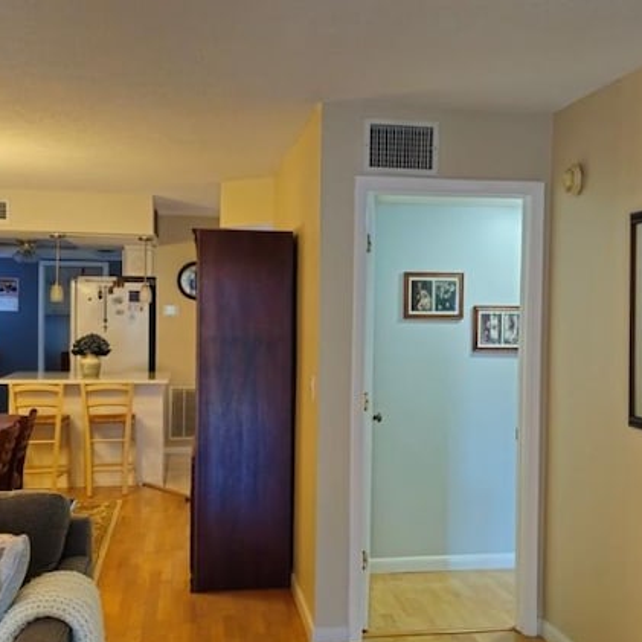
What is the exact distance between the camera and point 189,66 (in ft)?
9.75

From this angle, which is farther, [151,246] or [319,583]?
[151,246]

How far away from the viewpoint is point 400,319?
4474 mm

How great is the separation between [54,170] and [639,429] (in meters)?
4.03

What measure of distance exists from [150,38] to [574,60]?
4.85ft

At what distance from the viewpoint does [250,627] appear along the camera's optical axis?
365cm

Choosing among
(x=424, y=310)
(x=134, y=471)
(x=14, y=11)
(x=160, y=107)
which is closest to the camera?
(x=14, y=11)

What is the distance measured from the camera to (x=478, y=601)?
4.01 m

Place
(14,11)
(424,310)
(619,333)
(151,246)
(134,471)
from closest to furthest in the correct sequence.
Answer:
(14,11) < (619,333) < (424,310) < (134,471) < (151,246)

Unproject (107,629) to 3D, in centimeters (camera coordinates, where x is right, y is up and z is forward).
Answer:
(-97, -141, 359)

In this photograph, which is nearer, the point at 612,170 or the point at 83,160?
the point at 612,170

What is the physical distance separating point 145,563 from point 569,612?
8.00 ft

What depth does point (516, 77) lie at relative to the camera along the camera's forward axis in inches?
120

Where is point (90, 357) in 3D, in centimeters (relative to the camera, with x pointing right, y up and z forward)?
(-201, -32, 692)

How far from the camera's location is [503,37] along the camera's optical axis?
2.62 m

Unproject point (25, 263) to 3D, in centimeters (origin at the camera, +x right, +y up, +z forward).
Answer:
(-396, 77, 1068)

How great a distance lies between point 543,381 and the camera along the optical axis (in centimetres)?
358

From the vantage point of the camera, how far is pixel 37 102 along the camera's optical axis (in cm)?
355

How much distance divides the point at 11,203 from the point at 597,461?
4.74 metres

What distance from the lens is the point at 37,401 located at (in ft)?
21.3

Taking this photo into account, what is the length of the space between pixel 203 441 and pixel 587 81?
2.48 m

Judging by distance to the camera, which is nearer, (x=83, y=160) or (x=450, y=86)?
(x=450, y=86)

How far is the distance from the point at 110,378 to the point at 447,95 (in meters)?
4.30
